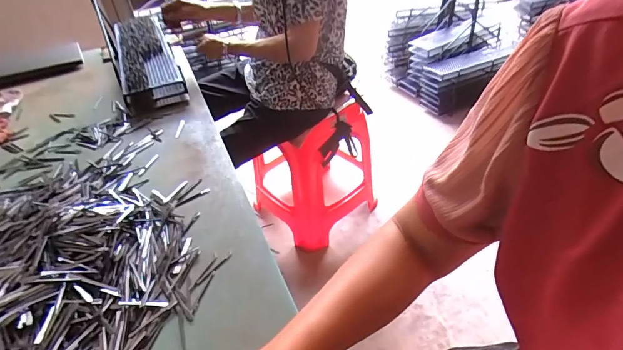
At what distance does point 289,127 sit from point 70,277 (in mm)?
678

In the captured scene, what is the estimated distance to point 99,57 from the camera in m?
1.341

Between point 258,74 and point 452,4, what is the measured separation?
1.718 meters

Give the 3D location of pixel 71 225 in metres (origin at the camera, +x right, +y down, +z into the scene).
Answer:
(-0.373, 0.079, 0.571)

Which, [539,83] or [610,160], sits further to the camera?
[539,83]

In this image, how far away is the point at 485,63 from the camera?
2.048 meters

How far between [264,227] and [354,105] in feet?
1.946

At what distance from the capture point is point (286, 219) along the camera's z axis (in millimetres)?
1325

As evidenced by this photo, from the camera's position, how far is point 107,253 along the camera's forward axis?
52.8 cm

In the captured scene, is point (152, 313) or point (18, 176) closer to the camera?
point (152, 313)

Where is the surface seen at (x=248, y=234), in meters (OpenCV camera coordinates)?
(-0.103, 0.097, 0.600)

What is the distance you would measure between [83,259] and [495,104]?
55.8 centimetres

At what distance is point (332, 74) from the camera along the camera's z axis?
1.081 metres

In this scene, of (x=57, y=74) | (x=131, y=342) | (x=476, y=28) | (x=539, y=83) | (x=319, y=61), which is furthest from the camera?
(x=476, y=28)

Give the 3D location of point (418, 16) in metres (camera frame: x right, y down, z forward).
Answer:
(0.672, -0.993, 2.296)

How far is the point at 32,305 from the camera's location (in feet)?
1.503

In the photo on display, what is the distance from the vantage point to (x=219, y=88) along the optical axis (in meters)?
1.245

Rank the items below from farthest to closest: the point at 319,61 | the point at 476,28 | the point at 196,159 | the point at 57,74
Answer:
the point at 476,28 > the point at 57,74 > the point at 319,61 > the point at 196,159

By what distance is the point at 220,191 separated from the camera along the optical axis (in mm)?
680

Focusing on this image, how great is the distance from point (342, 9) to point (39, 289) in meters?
0.845

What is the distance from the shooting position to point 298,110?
40.89 inches

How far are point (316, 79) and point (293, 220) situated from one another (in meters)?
0.531
